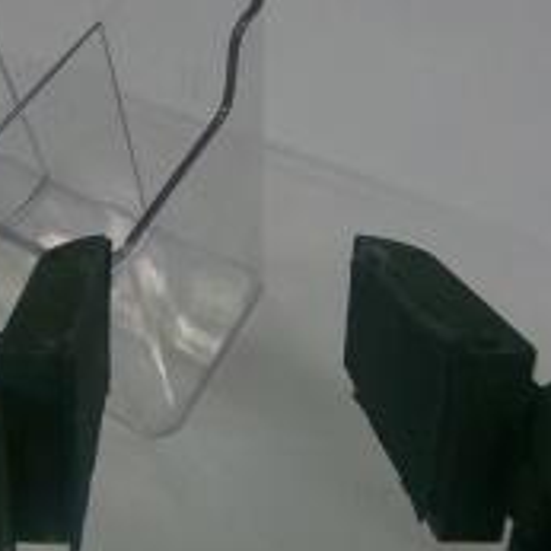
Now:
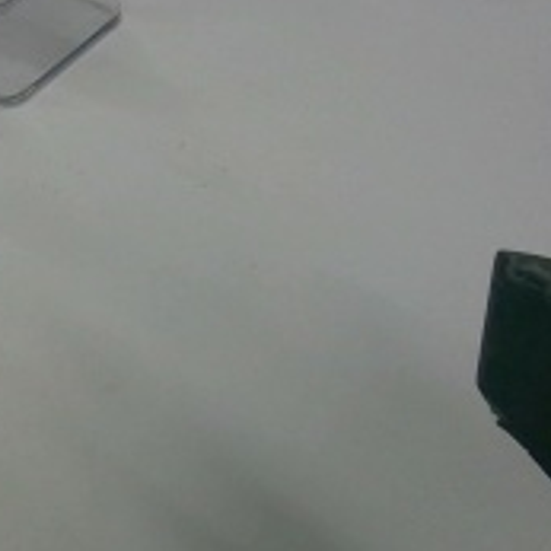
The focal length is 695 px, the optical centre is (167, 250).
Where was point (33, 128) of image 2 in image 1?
[202, 472]
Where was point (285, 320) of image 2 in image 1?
out of view
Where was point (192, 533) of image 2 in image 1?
out of view
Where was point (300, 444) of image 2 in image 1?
out of view
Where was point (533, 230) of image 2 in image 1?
out of view
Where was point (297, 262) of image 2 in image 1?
out of view
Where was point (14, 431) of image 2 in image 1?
out of view
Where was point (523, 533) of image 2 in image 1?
out of view
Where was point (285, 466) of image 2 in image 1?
out of view
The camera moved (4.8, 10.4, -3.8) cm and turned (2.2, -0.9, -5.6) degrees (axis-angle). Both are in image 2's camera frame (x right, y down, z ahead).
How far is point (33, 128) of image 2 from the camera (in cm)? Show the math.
Match in image 1: (202, 472)
Lens distortion: small
Corrected for the turn = (202, 472) rotated by (-2.2, 0.9, 5.6) degrees = (190, 505)
Disparity in y = 505 − 128 = 377 px
Pixels from centre = 505 − 250 = 255 px
Depth = (focal length × move down − pixels from centre × move ahead) ÷ disparity = (695 × 10.4 − 255 × (-3.8)) ÷ 377 = (7228 − (-969)) ÷ 377 = 8197 ÷ 377 = 21.7 cm
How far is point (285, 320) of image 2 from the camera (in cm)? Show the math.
Match in image 1: out of view, so can't triangulate
Depth ≈ 16.8 cm
